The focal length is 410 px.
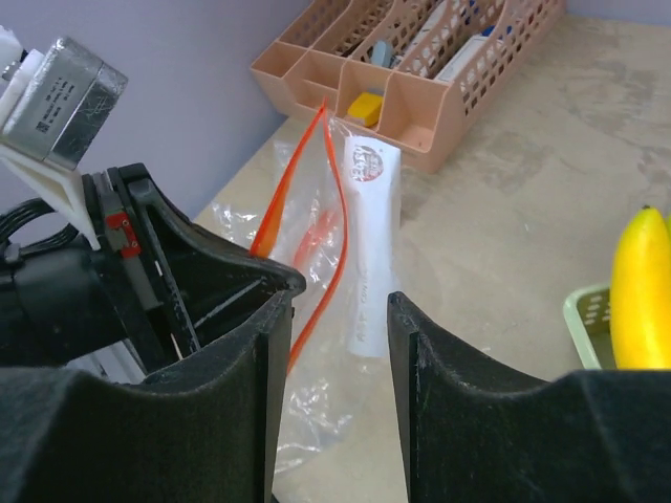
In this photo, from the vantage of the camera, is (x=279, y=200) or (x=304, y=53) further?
(x=304, y=53)

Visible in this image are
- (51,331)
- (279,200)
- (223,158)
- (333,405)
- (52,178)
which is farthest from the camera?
(223,158)

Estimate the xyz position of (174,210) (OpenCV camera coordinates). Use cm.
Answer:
(-8.3, -2.3, 20.2)

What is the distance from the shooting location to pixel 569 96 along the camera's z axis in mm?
497

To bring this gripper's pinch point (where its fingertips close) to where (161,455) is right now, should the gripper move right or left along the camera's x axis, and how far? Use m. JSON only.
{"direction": "left", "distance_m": 0.021}

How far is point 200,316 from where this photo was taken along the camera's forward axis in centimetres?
22.2

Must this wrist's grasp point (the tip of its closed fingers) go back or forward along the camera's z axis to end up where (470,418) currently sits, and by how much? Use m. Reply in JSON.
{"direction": "back", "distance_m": 0.097}

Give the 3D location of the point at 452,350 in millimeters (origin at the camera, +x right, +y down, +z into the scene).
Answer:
(24, 21, 91)

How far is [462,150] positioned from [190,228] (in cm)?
40.4

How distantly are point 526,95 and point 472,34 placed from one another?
13.0 centimetres

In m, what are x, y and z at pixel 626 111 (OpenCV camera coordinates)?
(0.322, -0.165, 0.461)

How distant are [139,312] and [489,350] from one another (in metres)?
0.320

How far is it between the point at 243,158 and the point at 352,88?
23.7 cm

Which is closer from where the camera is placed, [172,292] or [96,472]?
[96,472]

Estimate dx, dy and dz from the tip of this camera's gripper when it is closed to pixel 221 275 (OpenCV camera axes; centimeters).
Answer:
(-6.4, -0.6, 7.3)

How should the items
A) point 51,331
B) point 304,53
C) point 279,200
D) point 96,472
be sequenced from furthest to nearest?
point 304,53 → point 279,200 → point 51,331 → point 96,472

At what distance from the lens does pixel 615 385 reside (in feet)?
0.111

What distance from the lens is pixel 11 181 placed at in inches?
19.02

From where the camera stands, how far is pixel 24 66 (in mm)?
135

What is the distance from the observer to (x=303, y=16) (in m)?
0.642

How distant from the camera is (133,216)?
0.169 meters

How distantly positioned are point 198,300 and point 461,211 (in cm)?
34.4

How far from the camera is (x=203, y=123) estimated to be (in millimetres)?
623

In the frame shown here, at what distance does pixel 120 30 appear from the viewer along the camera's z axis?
494 mm

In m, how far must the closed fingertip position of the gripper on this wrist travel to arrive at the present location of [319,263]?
0.125

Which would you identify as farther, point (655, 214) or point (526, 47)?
point (526, 47)

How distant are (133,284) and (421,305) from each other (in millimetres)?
318
